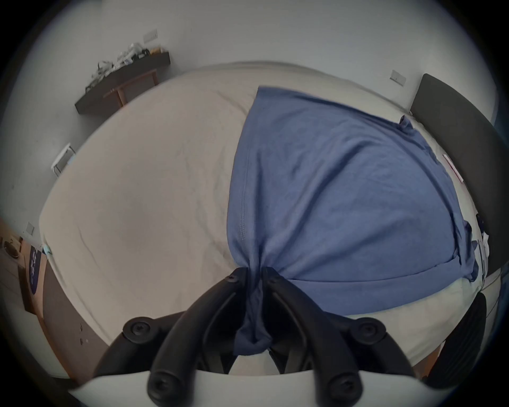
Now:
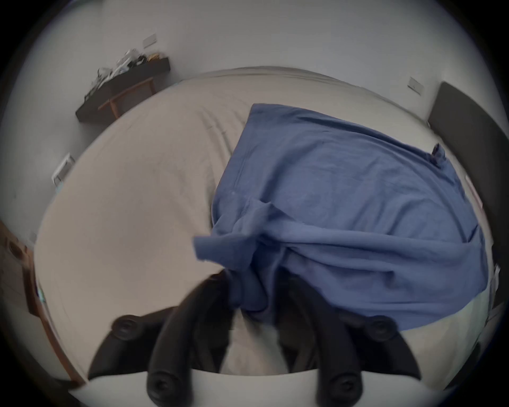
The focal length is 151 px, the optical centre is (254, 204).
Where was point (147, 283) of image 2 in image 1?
[203, 169]
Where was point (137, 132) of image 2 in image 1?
[163, 106]
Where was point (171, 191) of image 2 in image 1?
[215, 128]
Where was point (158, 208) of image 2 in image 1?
[207, 135]
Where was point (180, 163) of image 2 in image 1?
[216, 117]
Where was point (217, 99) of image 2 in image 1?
[228, 86]
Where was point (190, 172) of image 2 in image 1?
[226, 120]
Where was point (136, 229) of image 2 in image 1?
[190, 147]
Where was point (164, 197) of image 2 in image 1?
[210, 131]
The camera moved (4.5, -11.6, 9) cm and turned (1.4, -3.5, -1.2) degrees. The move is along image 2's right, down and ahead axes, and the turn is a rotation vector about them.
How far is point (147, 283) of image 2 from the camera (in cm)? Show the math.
Same point in image 1: (203, 169)
Lens distortion: too large to triangulate
Depth by eye ≈ 10.3 cm
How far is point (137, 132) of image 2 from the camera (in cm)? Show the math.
Same point in image 1: (163, 106)
Lens distortion: too large to triangulate
Depth by eye ≈ 27.8 cm
